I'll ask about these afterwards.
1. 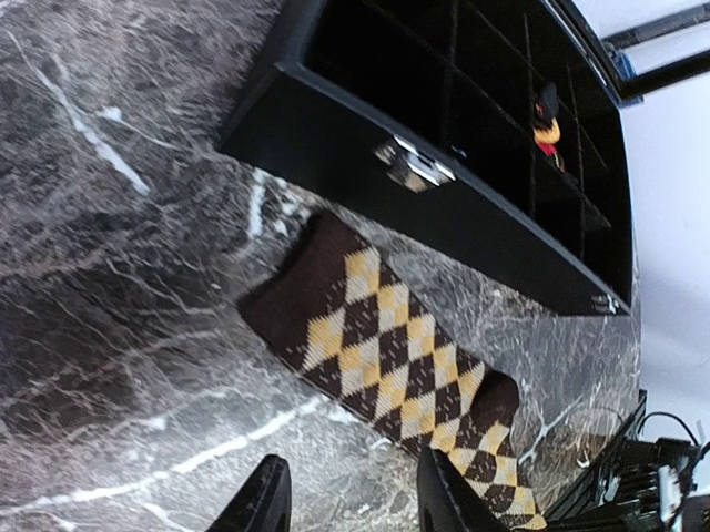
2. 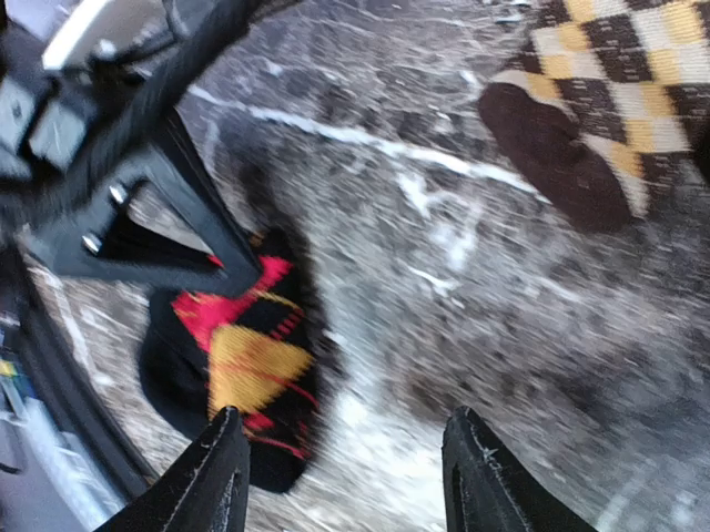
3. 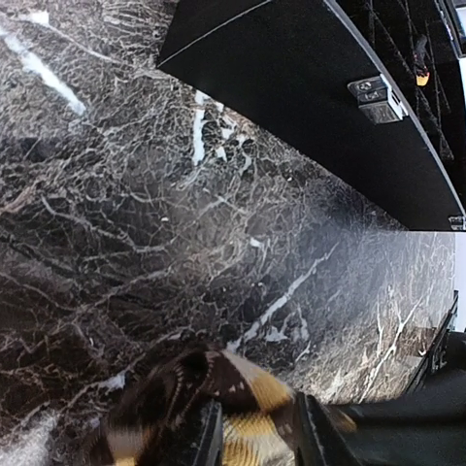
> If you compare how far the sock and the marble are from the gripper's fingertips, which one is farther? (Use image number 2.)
the marble
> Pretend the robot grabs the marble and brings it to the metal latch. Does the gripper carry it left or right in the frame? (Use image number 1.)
right
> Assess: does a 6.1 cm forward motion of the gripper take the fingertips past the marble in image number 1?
yes
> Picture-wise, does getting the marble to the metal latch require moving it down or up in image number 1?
up
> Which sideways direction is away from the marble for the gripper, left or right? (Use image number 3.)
right
